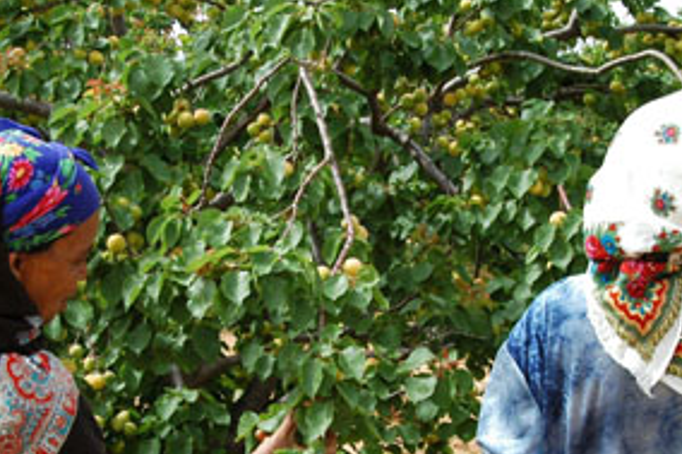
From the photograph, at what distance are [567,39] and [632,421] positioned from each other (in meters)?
2.88

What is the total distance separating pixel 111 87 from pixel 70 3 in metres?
0.88

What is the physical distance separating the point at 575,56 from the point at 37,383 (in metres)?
3.00

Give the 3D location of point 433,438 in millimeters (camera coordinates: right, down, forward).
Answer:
(222, 506, 2927)

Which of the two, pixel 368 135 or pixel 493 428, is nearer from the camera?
pixel 493 428

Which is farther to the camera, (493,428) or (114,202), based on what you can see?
(114,202)

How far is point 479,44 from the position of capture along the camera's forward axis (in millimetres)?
3661

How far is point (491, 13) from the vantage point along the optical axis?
12.0 ft

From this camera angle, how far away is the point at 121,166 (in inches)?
115

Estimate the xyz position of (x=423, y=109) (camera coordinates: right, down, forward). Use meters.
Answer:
(0.26, -0.37, 3.92)

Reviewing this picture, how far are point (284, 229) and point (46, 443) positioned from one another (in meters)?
0.95

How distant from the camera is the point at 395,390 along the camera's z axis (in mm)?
2358

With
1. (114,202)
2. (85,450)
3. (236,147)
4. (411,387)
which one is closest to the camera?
(85,450)

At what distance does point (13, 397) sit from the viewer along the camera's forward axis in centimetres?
153

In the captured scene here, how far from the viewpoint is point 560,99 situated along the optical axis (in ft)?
13.6

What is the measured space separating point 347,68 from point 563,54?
120 cm

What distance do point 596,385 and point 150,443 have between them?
1336 millimetres

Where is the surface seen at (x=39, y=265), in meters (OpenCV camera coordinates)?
(-0.40, 0.05, 1.62)

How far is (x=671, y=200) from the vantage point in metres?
1.67

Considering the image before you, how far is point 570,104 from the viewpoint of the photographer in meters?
4.09

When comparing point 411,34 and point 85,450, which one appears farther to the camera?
point 411,34

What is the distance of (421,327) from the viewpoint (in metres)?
3.12

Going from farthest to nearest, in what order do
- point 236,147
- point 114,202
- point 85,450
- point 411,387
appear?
point 236,147 → point 114,202 → point 411,387 → point 85,450
